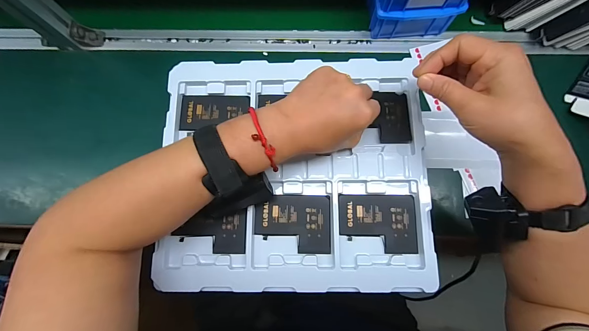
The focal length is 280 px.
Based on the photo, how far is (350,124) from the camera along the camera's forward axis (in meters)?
0.269

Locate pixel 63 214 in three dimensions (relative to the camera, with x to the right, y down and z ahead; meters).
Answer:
(-0.187, 0.040, 0.228)

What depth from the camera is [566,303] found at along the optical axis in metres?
0.281

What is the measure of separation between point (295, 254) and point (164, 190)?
0.167 meters

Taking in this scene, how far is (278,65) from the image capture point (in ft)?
1.190

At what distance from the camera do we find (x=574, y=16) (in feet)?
1.371

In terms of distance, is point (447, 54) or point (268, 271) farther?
point (268, 271)

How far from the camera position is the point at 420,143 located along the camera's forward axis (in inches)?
13.39

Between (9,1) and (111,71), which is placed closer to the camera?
(9,1)

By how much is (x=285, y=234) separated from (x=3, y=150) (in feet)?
1.576

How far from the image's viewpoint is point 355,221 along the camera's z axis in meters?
0.331

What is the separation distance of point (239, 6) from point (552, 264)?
893mm

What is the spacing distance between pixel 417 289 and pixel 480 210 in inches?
4.34

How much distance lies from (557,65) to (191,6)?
0.844 m

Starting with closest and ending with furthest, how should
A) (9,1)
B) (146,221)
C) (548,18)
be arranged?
(146,221)
(9,1)
(548,18)

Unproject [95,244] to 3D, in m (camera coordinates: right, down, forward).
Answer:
(-0.156, 0.062, 0.221)

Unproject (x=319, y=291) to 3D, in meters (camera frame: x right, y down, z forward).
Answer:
(0.028, 0.138, 0.308)

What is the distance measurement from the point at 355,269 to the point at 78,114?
0.491 meters

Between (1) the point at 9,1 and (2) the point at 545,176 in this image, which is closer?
(2) the point at 545,176

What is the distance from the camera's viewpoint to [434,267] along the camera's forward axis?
313 millimetres

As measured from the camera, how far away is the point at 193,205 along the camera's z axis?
256mm

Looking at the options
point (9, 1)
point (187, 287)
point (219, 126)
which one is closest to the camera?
point (219, 126)

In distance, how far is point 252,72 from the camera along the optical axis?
0.362 meters
